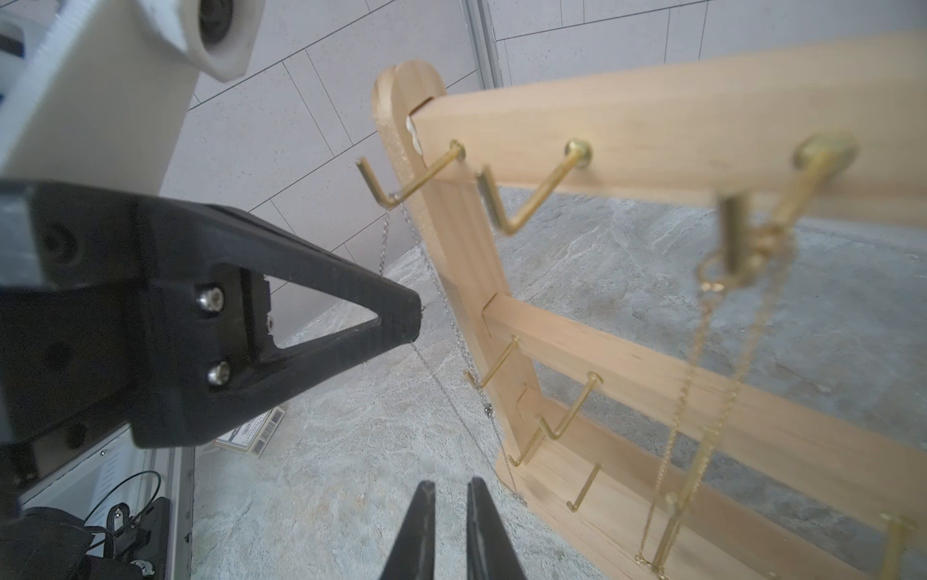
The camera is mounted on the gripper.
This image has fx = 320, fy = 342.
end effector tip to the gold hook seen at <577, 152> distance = 91 mm.
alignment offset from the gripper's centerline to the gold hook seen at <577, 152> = Right by 29 mm; up by 84 mm.
